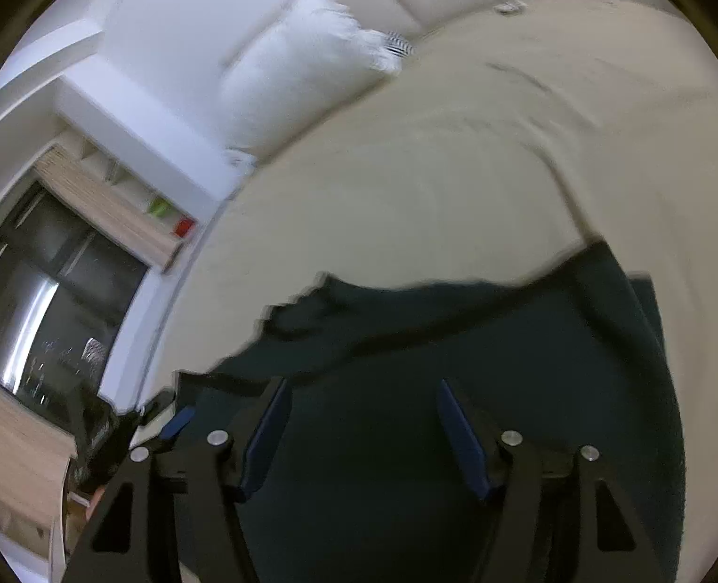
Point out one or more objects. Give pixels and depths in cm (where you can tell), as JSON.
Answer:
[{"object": "wooden shelf", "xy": [107, 206]}, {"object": "sheet", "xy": [408, 168], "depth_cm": 27.6}, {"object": "garment", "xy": [432, 380], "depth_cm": 13.2}, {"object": "dark window", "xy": [46, 300]}, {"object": "pillow", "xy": [304, 59], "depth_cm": 62.0}]

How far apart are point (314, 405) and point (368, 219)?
0.569 ft

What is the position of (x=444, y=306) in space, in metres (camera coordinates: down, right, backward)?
(0.008, 0.047, -0.155)

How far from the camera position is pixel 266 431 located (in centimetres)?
8.3

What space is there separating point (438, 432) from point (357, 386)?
0.186ft

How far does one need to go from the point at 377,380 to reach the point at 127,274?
7.897 ft

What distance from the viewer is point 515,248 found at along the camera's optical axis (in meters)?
0.15

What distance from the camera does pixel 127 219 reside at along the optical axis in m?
1.59

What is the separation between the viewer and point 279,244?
0.38 meters

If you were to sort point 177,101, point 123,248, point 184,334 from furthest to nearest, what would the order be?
1. point 123,248
2. point 177,101
3. point 184,334

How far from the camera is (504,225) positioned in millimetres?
161

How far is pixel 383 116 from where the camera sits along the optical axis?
445 mm

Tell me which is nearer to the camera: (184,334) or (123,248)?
(184,334)

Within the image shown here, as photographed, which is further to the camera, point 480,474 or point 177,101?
point 177,101

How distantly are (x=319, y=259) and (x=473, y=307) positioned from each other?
0.569ft

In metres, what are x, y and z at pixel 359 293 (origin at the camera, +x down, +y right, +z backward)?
(0.001, 0.001, -0.203)

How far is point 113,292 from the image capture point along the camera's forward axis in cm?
160.3

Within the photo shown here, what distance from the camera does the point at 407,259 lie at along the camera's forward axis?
7.93 inches
